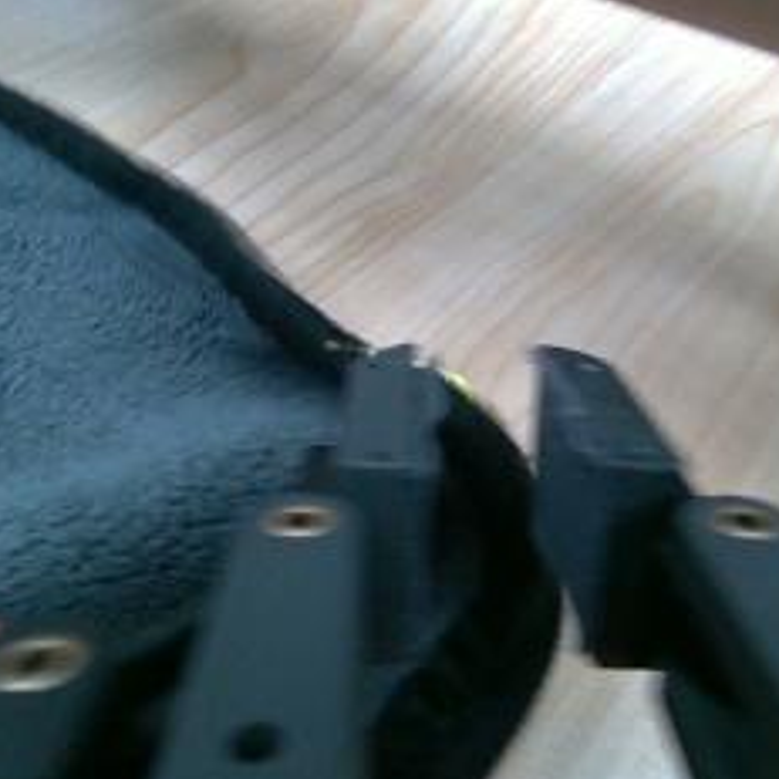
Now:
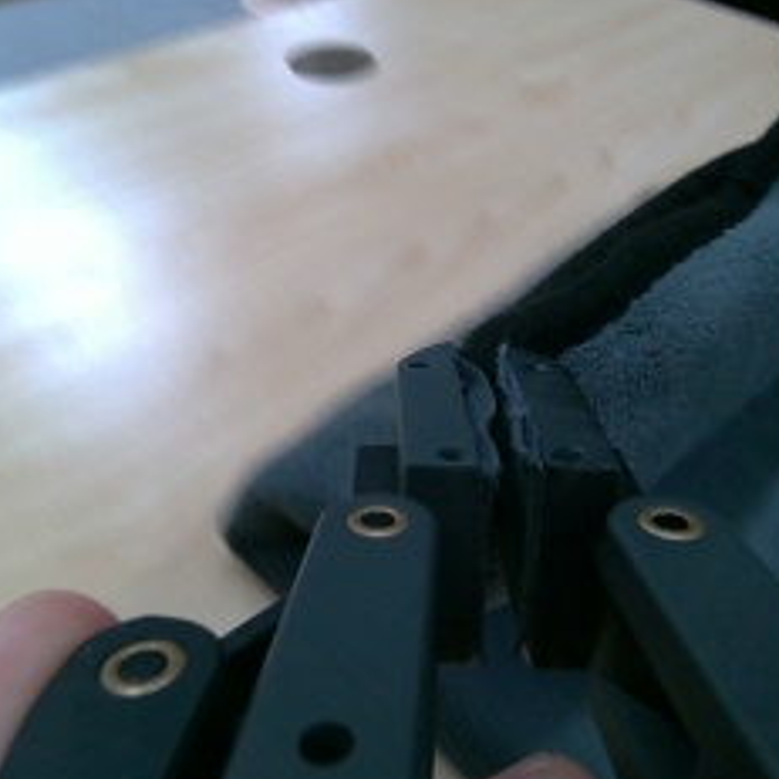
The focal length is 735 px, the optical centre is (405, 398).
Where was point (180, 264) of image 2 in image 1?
out of view
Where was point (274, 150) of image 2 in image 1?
out of view
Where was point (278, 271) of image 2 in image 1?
out of view
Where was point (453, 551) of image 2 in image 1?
on the gripper
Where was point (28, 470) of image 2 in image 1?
out of view
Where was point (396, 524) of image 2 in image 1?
on the gripper
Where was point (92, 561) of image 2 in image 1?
out of view
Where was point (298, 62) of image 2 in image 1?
out of view
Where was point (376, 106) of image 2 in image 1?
out of view
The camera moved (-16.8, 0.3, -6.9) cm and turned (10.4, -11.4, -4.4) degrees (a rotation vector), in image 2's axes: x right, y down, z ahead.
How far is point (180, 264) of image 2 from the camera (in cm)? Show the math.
In image 1: out of view, so can't triangulate
Depth: about 27.8 cm
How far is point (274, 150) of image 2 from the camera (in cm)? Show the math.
In image 1: out of view, so can't triangulate
Depth: about 34.0 cm
